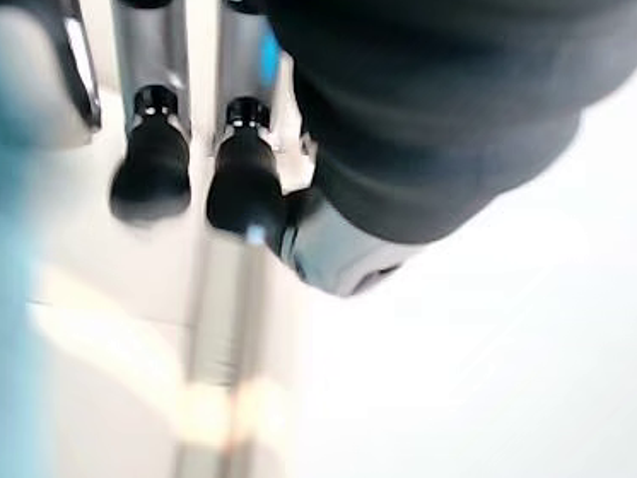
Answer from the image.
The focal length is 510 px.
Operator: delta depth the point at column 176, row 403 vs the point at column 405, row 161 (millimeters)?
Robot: 360 millimeters.
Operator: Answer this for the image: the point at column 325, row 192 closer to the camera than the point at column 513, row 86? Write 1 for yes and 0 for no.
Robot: 0
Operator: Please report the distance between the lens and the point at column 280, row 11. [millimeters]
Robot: It's roughly 62 millimeters from the lens.
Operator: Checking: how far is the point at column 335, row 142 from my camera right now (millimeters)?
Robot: 71 millimeters, roughly.
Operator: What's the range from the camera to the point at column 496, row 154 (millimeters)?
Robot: Approximately 66 millimeters.
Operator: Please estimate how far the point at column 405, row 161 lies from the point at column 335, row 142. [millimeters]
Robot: roughly 10 millimeters
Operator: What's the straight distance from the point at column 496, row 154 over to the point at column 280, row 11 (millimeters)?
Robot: That's roughly 31 millimeters.
